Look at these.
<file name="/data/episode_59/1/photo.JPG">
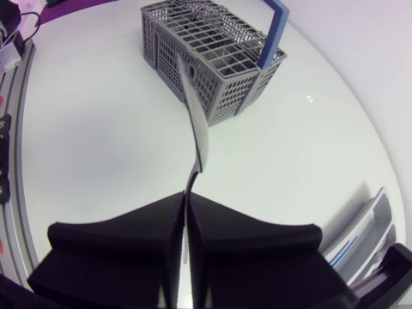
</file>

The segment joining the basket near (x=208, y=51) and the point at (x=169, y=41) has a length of 7 centimetres.
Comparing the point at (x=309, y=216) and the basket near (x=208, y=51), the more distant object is the point at (x=309, y=216).
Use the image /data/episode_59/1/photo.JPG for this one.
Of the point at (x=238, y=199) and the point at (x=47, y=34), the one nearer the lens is the point at (x=238, y=199).
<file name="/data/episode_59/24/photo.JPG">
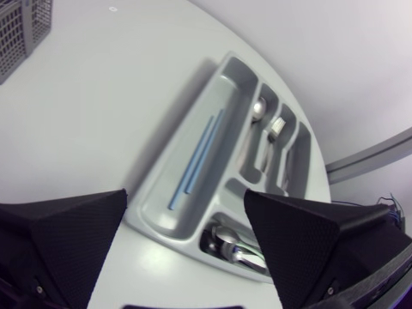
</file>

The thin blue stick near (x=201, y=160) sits 30 centimetres from the camera.
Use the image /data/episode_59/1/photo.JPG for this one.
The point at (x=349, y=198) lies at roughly 33 centimetres from the camera.
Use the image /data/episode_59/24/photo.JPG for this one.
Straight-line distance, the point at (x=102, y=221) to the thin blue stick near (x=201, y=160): 23 centimetres.
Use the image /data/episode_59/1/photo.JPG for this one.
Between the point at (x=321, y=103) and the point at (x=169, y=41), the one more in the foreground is the point at (x=169, y=41).
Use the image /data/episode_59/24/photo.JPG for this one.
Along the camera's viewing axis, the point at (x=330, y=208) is 6 centimetres out.
